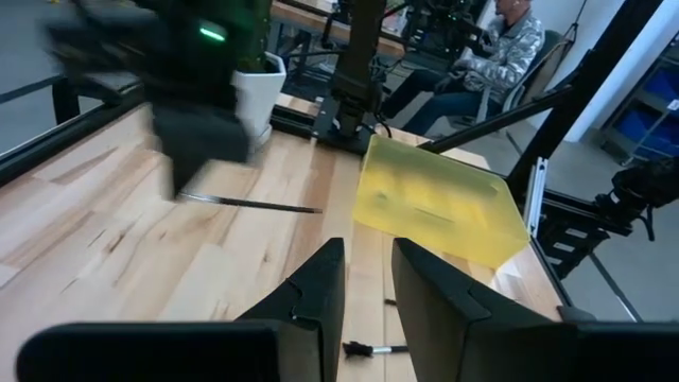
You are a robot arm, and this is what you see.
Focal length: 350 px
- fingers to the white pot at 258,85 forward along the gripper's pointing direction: 42.7 centimeters.
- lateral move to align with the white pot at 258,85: Left 13.3 centimeters.
